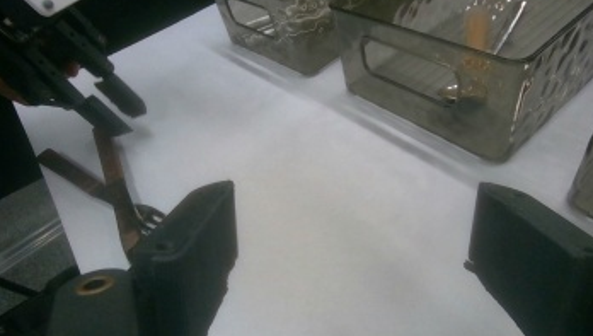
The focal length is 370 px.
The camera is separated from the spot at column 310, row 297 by 20.2 centimetres.
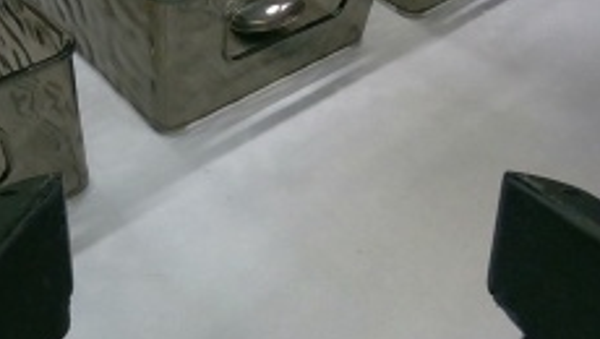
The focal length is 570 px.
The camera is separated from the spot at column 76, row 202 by 23.7 centimetres.
